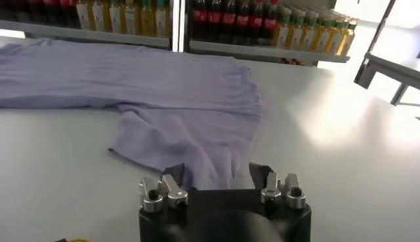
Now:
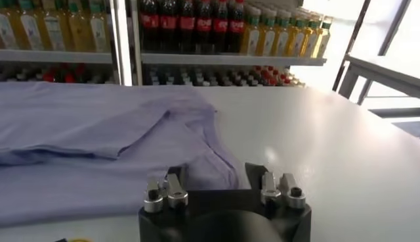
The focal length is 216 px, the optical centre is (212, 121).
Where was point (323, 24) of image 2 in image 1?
[349, 25]
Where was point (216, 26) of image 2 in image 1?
[252, 22]
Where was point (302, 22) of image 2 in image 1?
[329, 22]
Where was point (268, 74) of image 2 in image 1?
hidden
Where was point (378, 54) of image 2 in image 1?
[416, 56]
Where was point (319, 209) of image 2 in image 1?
[294, 109]
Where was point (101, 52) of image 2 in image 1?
[160, 37]
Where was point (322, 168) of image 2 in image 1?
[303, 99]
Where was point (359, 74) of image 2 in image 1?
[377, 70]
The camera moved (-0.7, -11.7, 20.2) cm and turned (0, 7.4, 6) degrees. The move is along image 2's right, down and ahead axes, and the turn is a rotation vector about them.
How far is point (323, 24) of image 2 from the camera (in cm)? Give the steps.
Same point in image 1: (349, 25)
Lens distortion: small
Corrected for the turn = (349, 25) rotated by (0, -7.4, -6) degrees = (303, 20)
Shift in x = 303 - 323 = -20 px
Pixels from centre = 303 - 212 = 91 px
Depth = (focal length * move right - pixels from centre * move ahead) / shift = (216 * (-0.7) - 91 * 20.2) / (-20) = (-151.2 - 1838.2) / (-20) = -1989.4 / (-20) = 99.5 cm
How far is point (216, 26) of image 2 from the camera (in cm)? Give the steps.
Same point in image 1: (252, 22)
Lens distortion: small
Corrected for the turn = (252, 22) rotated by (0, -7.4, -6) degrees = (213, 21)
Shift in y = 21 - 26 = -5 px, too small to triangulate
Estimated depth: about 89.2 cm
